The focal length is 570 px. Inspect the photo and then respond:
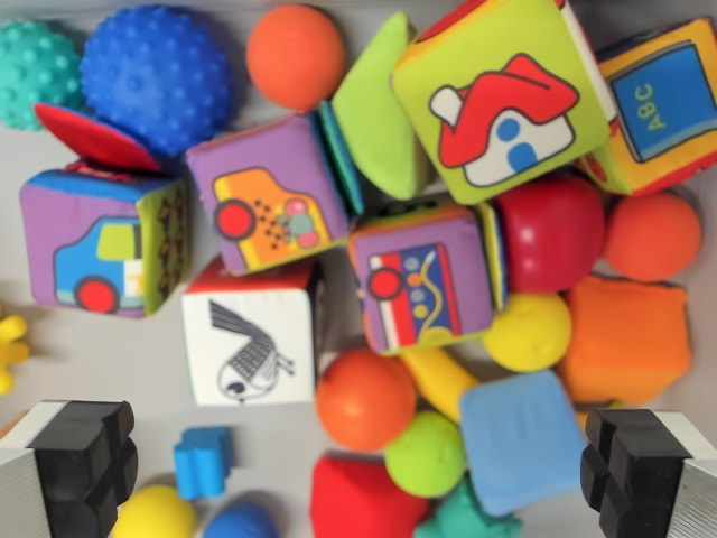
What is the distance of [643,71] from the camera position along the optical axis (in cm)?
31.0

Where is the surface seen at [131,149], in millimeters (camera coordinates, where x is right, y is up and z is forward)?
(-135, 70, 330)

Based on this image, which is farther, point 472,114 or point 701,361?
point 701,361

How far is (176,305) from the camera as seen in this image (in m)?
0.418

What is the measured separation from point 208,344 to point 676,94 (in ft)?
0.995

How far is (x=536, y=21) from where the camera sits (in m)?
0.233

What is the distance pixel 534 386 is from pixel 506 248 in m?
0.103

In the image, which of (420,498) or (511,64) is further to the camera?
(420,498)

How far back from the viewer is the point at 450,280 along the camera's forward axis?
342 millimetres

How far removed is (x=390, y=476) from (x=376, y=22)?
1.067 feet

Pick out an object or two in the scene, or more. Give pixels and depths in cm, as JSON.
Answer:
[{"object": "car cube", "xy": [101, 252], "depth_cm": 33.4}, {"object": "grey bin floor", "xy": [101, 371], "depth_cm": 43.5}, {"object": "light blue block", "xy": [521, 441], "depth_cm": 37.7}, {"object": "ABC cube", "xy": [661, 101], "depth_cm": 31.3}, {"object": "green ball", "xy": [426, 454], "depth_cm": 40.1}, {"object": "orange ball", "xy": [365, 398], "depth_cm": 37.9}]

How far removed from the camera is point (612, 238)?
37.8 centimetres

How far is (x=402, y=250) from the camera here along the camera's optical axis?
33.8cm

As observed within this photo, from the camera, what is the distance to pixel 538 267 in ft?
1.153

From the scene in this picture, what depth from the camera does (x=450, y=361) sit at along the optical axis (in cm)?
41.8

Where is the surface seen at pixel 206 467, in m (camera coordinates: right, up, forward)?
(-0.118, -0.146, 0.423)

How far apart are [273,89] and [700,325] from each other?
31.9 centimetres

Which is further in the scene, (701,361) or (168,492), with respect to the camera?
(168,492)
